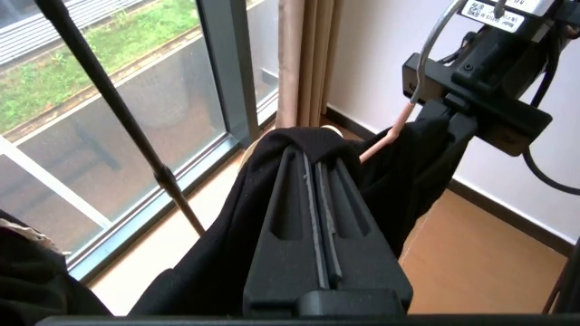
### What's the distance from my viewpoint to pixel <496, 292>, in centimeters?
117 cm.

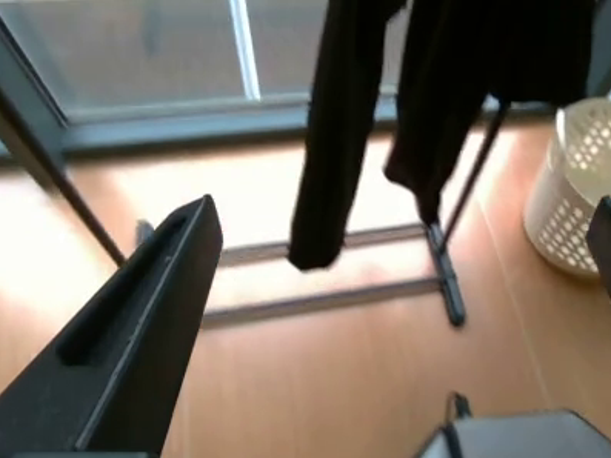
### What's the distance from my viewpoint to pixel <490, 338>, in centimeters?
122 cm.

